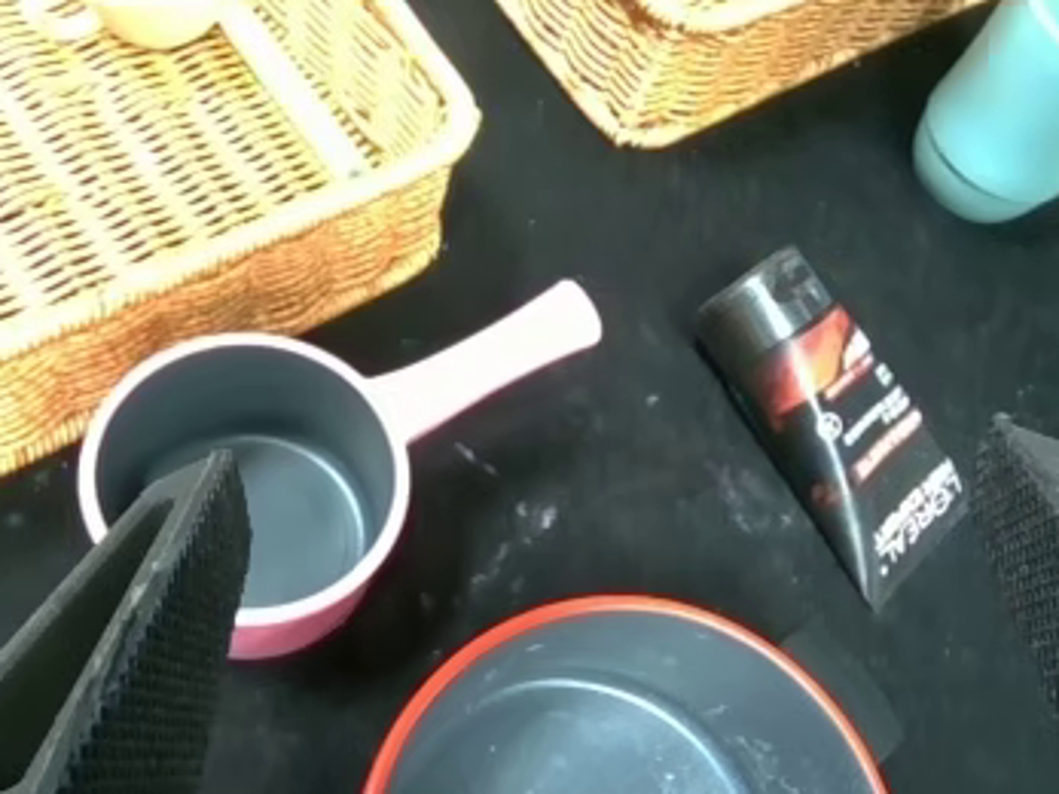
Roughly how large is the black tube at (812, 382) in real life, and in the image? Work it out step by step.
True size: about 12.7 cm
Edges: (742, 275), (924, 553)
Size in pixels = sqrt((924 - 742)^2 + (553 - 275)^2) = 332 px
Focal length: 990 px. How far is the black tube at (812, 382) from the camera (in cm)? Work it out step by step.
Distance = focal length * true size / size in pixels = 990 * 12.7 / 332 = 37.9 cm
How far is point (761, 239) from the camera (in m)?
0.424
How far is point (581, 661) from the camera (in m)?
0.304
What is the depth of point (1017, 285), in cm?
45.3
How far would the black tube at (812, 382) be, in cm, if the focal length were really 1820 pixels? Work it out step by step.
Distance = focal length * true size / size in pixels = 1820 * 12.7 / 332 = 69.6 cm
